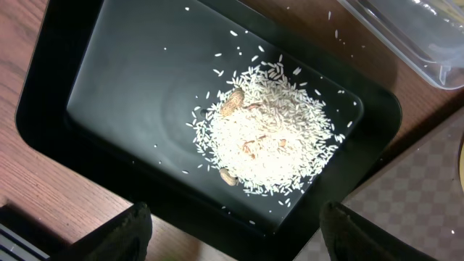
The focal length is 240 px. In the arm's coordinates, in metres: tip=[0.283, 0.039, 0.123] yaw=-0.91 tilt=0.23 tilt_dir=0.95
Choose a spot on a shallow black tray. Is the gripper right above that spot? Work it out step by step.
Shallow black tray: at (51, 131)
Going straight down, the gripper lands at: (241, 136)
Error right in the picture: about -0.182 m
Error up in the picture: about 0.001 m
Picture right, in the arm's axes = (cos(yaw), sin(yaw)) = (cos(-0.91), sin(-0.91)) = (0.614, -0.790)
Picture up, in the arm's axes = (-sin(yaw), cos(yaw)) = (0.790, 0.614)
Move = error right * picture right + error up * picture up = -0.182 * (0.614, -0.790) + 0.001 * (0.790, 0.614) = (-0.111, 0.144) m
Goal = tip + move = (0.283, 0.039) + (-0.111, 0.144) = (0.172, 0.183) m
Distance to move = sqrt((-0.111)^2 + 0.144^2) = 0.182 m
Lined up (within 0.02 m)? 0.182 >= 0.02, so no
